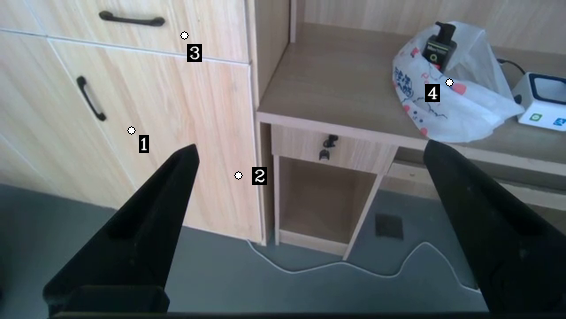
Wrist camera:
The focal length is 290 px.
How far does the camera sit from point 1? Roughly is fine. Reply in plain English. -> The picture puts point 1 at a depth of 29 in.
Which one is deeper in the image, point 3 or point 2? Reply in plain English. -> Between point 3 and point 2, the one that lies farther from the camera is point 2.
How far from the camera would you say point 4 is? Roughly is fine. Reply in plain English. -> Point 4 is at a depth of 21 in.
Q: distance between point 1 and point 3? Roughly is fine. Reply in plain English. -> In the real scene, point 1 and point 3 are separated by 13 in, point to point.
